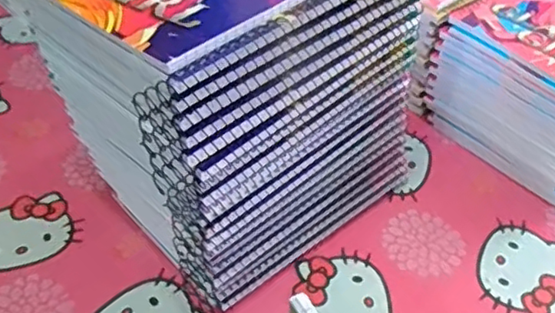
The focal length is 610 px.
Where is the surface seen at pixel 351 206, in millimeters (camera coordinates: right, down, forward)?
(62, 41, 493)

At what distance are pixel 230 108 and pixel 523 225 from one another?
0.300 metres

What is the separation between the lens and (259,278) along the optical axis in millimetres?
452

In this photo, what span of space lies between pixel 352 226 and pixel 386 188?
0.152 feet

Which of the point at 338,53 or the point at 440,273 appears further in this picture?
the point at 440,273

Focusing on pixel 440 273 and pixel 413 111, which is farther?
pixel 413 111

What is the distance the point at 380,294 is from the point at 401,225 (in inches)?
2.81

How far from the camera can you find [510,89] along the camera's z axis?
0.479 metres

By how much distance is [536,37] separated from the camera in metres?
0.489

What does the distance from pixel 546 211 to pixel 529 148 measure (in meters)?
0.059

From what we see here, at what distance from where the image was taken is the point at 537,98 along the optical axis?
1.522 feet

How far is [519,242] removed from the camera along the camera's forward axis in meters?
0.483

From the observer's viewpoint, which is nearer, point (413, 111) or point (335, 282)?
point (335, 282)

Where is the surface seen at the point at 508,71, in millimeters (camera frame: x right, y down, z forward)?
(186, -67, 476)

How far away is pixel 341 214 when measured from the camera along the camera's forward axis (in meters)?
0.488

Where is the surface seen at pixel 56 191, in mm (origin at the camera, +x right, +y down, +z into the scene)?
(-184, 31, 542)

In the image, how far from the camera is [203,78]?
297mm

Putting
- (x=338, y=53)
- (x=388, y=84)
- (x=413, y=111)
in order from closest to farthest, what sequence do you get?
(x=338, y=53)
(x=388, y=84)
(x=413, y=111)

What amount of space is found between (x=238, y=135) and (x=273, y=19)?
0.065 metres

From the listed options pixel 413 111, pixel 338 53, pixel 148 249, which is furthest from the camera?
pixel 413 111

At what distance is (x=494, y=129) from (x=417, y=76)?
94mm

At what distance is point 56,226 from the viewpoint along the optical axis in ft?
1.691

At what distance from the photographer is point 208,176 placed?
1.101ft
